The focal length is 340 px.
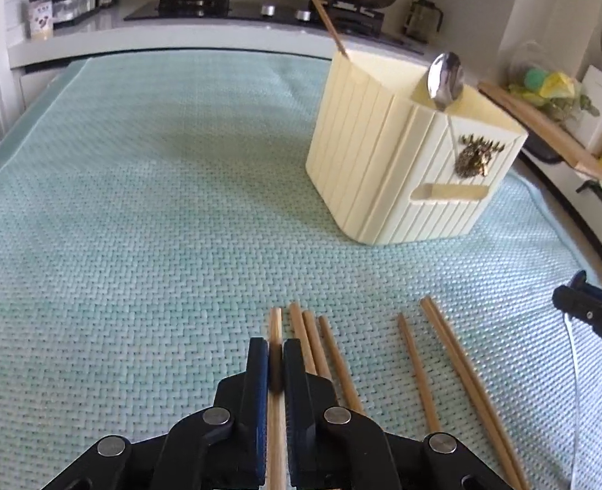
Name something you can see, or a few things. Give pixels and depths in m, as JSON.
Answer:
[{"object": "holder", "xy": [407, 162], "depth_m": 0.219}, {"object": "loose chopsticks", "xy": [420, 382], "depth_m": 0.196}]

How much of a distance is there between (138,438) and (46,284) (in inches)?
4.98

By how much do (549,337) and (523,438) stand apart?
11.9 centimetres

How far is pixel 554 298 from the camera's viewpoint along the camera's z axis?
8.15 inches

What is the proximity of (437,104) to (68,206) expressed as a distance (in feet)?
1.195

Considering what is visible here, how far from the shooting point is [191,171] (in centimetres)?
29.8

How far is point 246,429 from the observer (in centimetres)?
6.8

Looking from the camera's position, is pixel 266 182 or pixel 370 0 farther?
pixel 370 0

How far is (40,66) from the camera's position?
0.488 meters

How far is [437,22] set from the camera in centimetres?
99.2

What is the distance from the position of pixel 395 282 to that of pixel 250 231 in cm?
12.0

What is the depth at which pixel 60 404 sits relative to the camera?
13.8cm

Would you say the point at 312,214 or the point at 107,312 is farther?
the point at 312,214

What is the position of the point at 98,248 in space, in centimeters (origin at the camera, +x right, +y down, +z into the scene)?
(-14.8, 0.1, 21.8)

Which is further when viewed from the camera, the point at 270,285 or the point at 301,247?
the point at 301,247

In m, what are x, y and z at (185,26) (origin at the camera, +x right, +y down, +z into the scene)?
(-0.213, -0.431, 0.536)

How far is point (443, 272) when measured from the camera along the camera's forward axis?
277 mm

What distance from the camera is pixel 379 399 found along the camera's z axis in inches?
7.41
